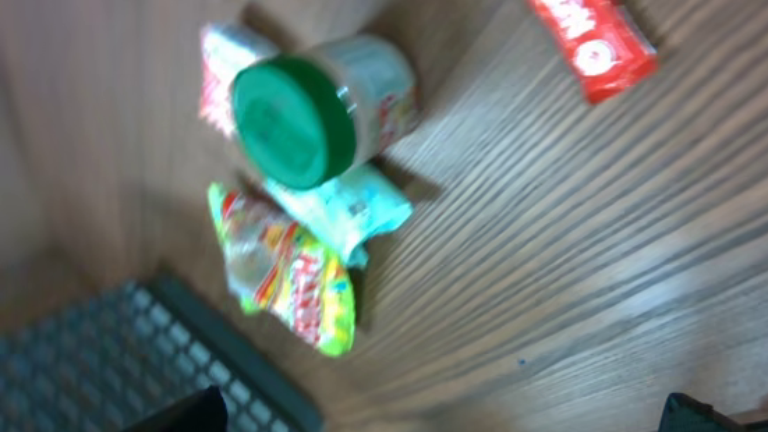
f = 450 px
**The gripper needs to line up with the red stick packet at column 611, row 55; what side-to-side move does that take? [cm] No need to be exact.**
Should be 7 centimetres right.

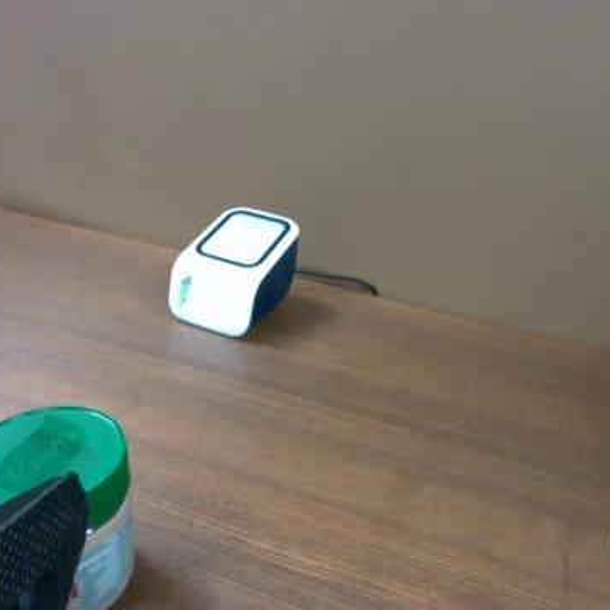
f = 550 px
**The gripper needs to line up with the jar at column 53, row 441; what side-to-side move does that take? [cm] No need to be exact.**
Should be 13 centimetres left.

